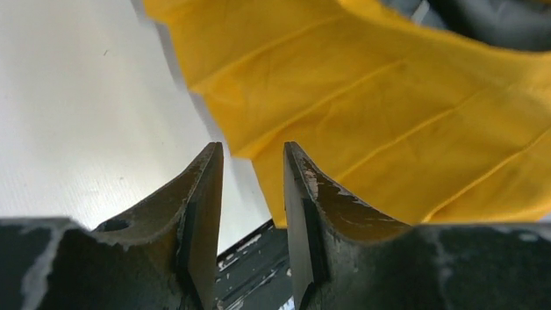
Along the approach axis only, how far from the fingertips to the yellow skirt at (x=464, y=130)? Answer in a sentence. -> The forward distance from the fingertips along the gripper's axis to the yellow skirt at (x=464, y=130) is 8.4 centimetres.
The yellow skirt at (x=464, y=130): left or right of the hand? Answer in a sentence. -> Horizontally, the yellow skirt at (x=464, y=130) is offset from the gripper to the right.
